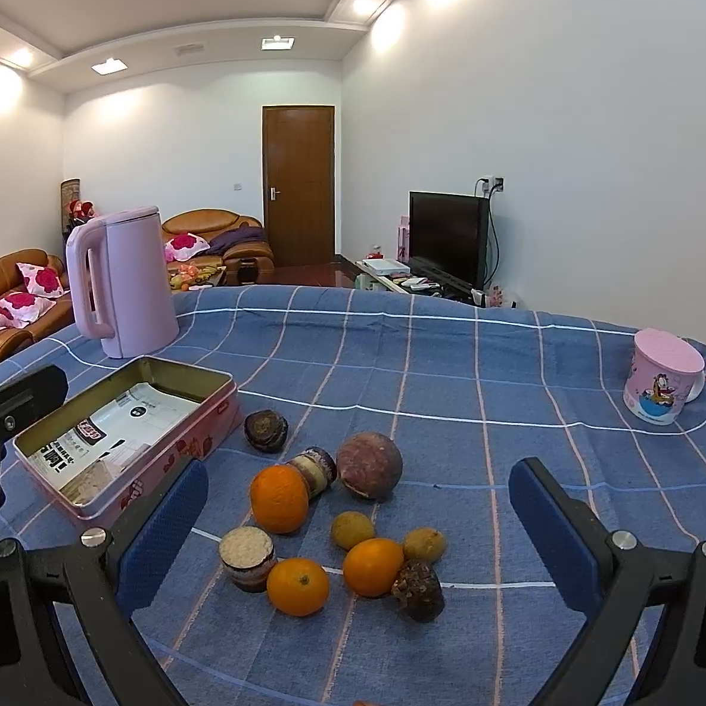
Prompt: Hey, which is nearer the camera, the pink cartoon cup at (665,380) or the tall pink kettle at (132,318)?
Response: the pink cartoon cup

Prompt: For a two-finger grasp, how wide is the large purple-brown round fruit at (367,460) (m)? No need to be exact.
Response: 0.05 meters

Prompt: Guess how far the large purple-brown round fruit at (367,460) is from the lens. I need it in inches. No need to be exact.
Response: 10 inches

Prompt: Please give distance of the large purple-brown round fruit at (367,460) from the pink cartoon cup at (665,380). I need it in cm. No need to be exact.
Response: 34 centimeters

